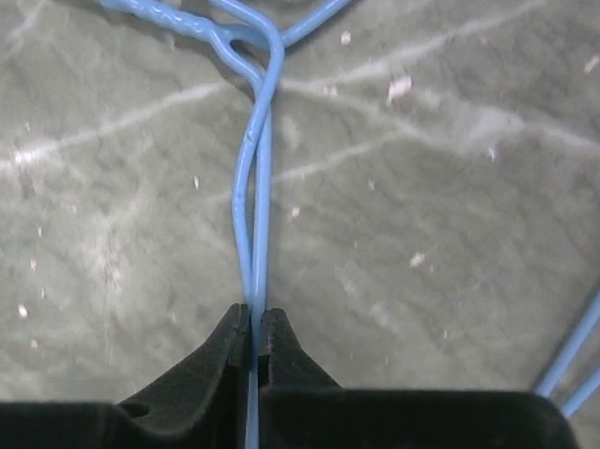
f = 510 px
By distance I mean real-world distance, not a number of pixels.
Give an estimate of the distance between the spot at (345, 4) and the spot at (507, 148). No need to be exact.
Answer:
About 0.06 m
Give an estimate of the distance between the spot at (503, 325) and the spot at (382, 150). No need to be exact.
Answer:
About 0.06 m
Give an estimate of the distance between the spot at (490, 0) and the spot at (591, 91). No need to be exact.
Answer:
About 0.04 m
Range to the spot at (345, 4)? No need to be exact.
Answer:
About 0.14 m
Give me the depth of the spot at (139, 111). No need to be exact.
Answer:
About 0.15 m
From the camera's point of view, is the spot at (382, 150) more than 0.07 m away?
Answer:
Yes
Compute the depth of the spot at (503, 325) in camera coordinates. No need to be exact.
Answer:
About 0.15 m
